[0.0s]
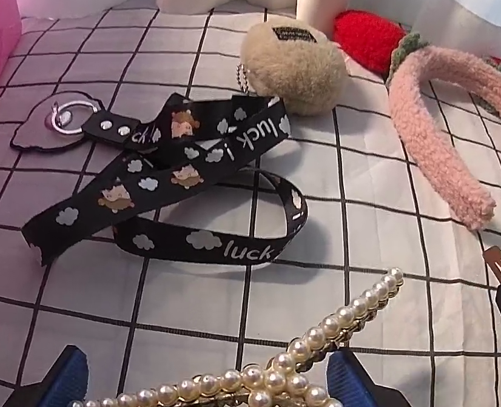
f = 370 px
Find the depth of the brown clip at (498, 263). about 15.1 centimetres
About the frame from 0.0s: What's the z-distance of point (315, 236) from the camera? about 18.2 centimetres
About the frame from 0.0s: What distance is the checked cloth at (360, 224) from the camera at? about 18.9 centimetres
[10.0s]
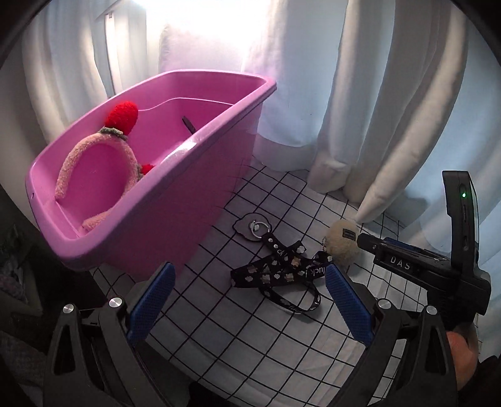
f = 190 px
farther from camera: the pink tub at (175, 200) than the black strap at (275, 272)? nope
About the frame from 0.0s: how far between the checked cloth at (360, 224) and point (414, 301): about 4.9 centimetres
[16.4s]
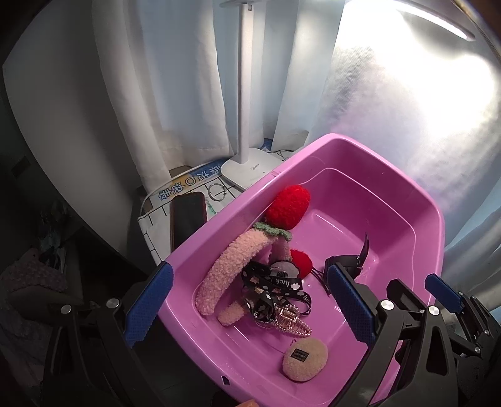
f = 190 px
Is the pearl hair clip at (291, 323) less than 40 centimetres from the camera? yep
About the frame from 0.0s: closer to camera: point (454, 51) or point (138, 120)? point (138, 120)
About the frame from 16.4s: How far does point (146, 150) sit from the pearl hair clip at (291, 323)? about 40.1 centimetres
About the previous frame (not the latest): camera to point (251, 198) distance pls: about 35.1 centimetres
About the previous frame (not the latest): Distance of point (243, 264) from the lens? about 27.5 centimetres
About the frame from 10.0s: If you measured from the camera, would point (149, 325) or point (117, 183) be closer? point (149, 325)
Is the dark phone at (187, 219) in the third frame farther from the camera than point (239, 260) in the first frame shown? yep
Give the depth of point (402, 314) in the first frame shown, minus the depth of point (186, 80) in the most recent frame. -12.7 centimetres
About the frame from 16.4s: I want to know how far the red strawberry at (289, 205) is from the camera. about 22.6 centimetres
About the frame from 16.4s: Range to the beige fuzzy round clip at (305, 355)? about 21.0 centimetres
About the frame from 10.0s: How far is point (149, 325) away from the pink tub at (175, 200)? about 11.3 centimetres
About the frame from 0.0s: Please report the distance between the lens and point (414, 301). about 16.9 centimetres
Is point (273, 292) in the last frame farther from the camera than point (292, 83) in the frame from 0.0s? yep
